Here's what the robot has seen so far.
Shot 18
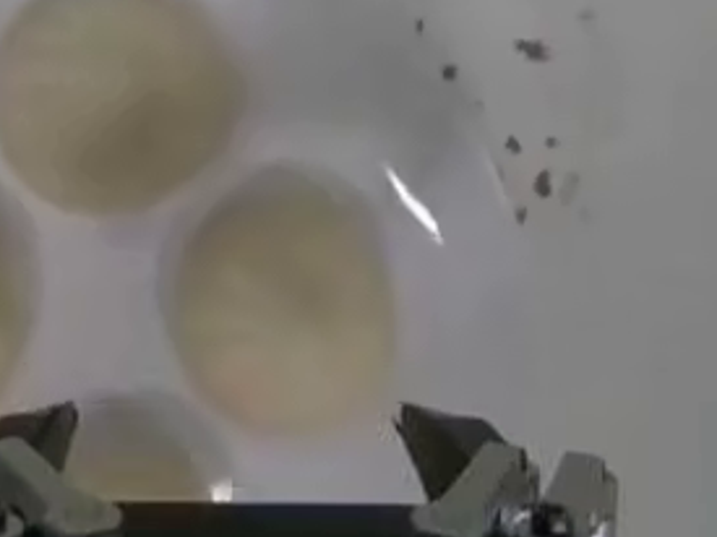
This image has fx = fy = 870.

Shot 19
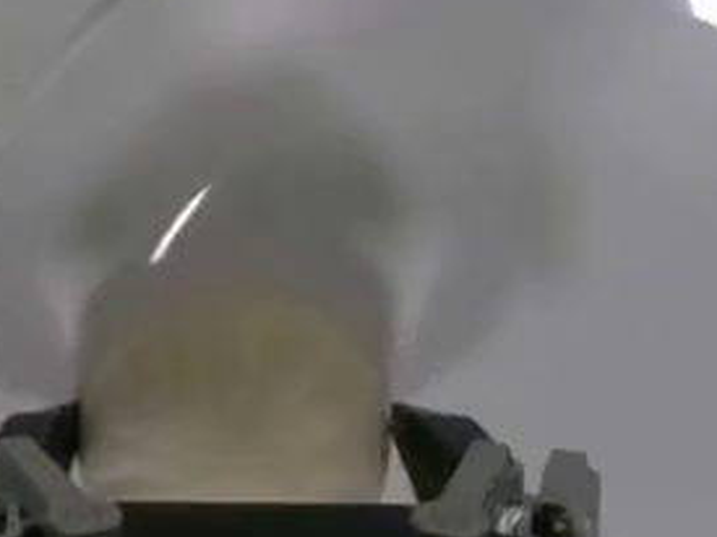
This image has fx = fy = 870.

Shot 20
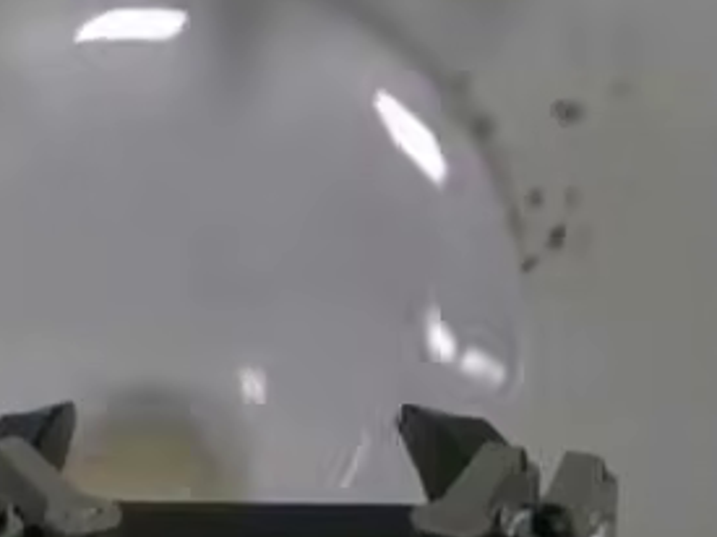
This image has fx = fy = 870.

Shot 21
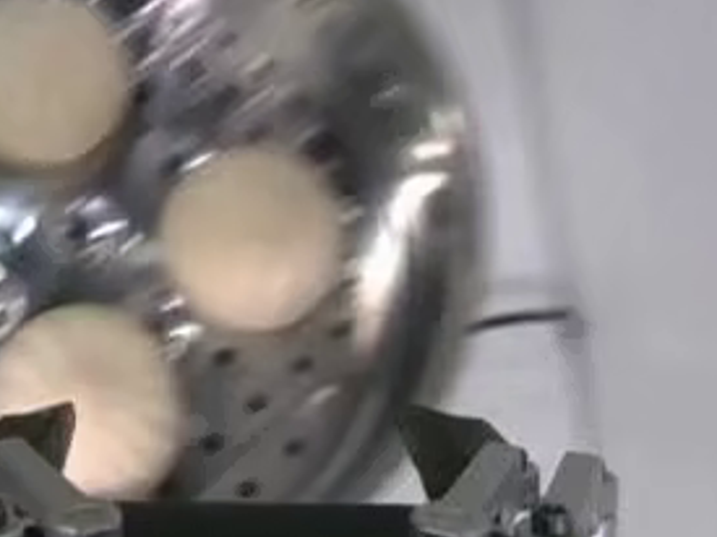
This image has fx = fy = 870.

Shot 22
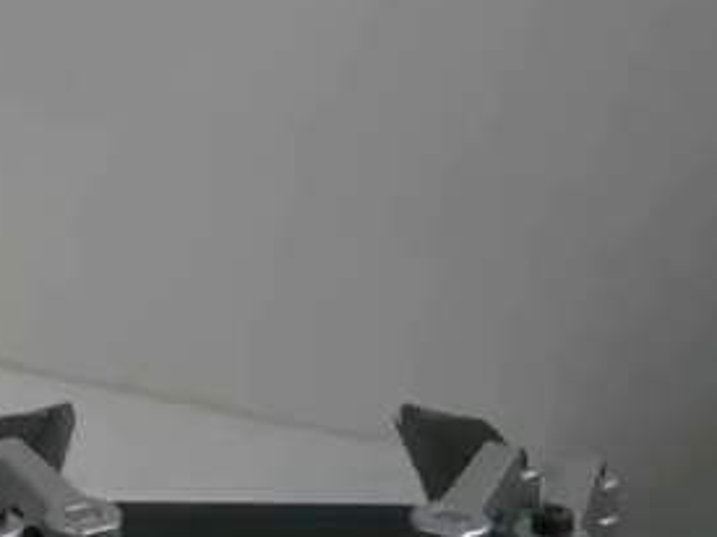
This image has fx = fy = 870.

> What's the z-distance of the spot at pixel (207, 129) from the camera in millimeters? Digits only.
512
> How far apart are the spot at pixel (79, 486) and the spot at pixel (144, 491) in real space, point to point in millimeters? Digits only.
33
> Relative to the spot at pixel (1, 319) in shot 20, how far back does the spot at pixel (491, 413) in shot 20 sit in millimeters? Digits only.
73
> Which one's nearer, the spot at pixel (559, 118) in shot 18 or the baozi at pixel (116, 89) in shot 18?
baozi at pixel (116, 89) in shot 18
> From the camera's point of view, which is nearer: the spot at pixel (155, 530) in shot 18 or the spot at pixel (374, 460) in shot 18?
spot at pixel (155, 530) in shot 18
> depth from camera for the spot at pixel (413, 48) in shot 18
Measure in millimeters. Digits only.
349
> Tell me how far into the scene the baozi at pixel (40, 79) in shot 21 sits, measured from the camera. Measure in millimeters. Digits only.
334
